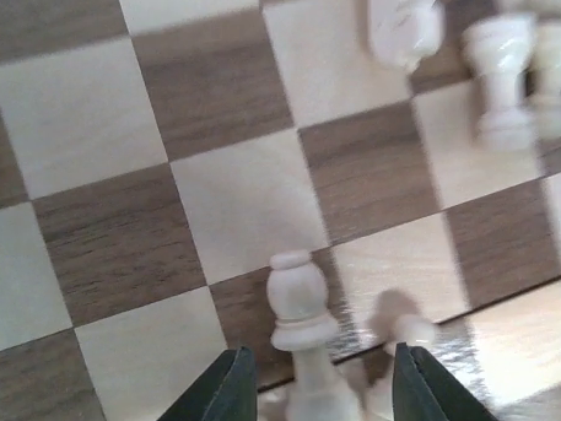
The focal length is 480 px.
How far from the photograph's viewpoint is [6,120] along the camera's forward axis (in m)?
0.11

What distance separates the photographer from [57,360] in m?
0.11

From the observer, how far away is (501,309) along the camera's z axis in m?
0.12

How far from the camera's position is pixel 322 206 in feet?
0.39

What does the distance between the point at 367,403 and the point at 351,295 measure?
2.5 centimetres

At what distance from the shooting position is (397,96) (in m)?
0.12

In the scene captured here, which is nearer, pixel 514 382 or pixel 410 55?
pixel 410 55

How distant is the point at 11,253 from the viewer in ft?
0.36

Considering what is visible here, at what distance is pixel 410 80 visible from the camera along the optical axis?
0.12 meters

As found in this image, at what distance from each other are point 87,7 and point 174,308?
0.231 feet

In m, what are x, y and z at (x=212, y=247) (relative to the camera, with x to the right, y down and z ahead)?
(-0.016, 0.009, 0.115)

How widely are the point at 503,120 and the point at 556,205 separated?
1.31 inches

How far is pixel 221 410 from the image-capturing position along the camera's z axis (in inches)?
2.69

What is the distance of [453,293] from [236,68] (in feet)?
0.26

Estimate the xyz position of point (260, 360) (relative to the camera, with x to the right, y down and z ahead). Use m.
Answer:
(-0.005, 0.036, 0.117)

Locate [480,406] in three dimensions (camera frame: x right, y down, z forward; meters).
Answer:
(0.027, 0.027, 0.064)

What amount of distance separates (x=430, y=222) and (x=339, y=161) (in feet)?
0.09

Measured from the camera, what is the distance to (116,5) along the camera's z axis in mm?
110

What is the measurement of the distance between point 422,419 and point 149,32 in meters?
0.10
